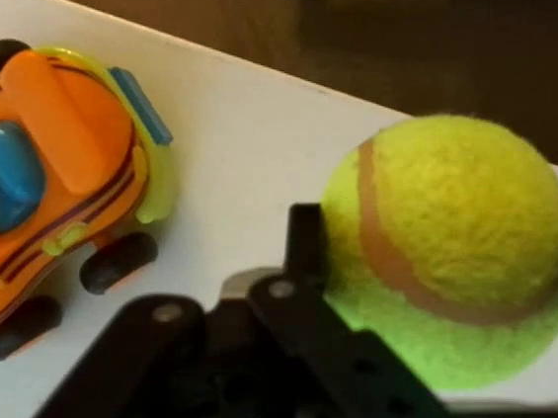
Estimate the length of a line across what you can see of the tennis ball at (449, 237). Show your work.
Physical size: about 6.0 cm
Endpoints: (441, 115), (461, 389)
Apparent size = sqrt((461 - 441)^2 + (389 - 115)^2) = 275 px
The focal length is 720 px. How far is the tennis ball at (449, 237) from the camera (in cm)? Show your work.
Distance from the camera = focal length * physical size / apparent size = 720 * 6.0 / 275 = 15.7 cm
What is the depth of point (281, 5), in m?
1.385
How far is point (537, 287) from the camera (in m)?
0.145
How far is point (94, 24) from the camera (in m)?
0.283
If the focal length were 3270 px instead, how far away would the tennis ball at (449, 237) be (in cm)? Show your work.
Distance from the camera = focal length * physical size / apparent size = 3270 * 6.0 / 275 = 71.3 cm
